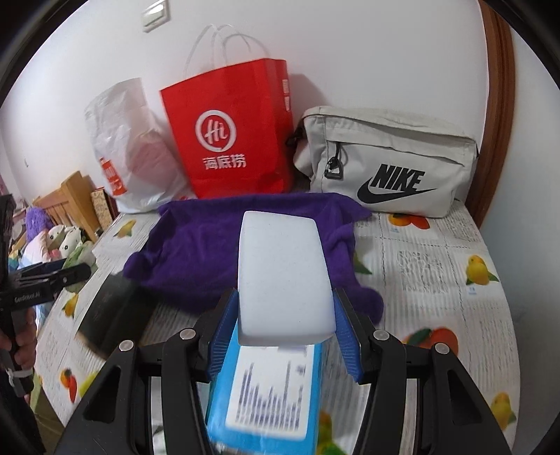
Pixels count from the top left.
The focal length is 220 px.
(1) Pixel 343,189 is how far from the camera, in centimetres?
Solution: Roughly 35.4 cm.
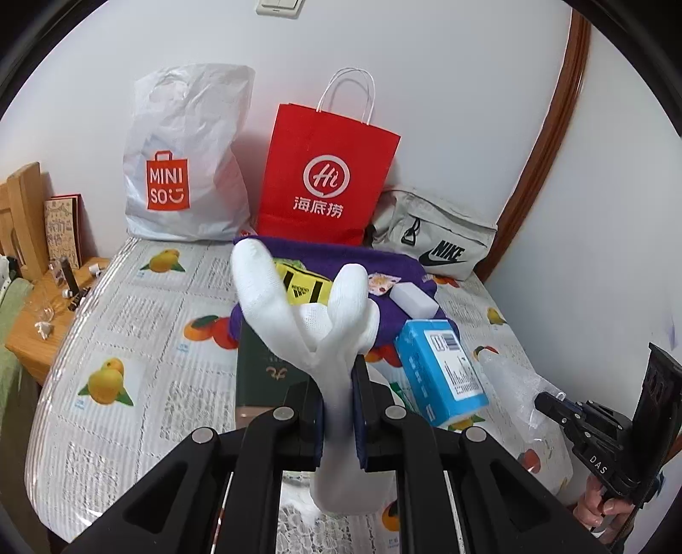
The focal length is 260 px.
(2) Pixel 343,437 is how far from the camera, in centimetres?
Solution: Roughly 10.2 cm.
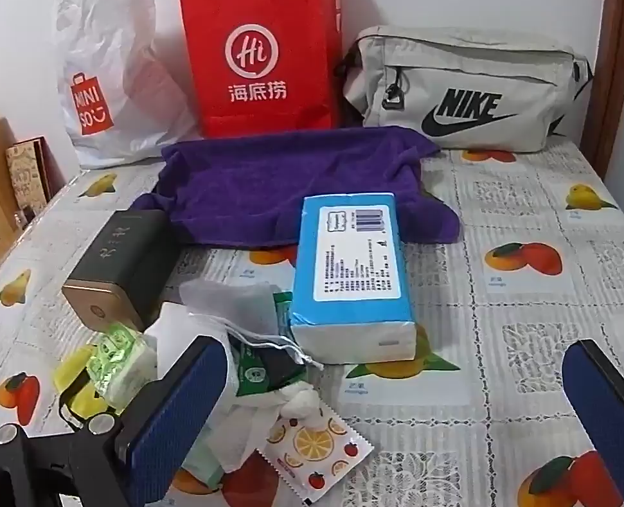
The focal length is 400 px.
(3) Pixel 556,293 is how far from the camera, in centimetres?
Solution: Roughly 32.4 cm.
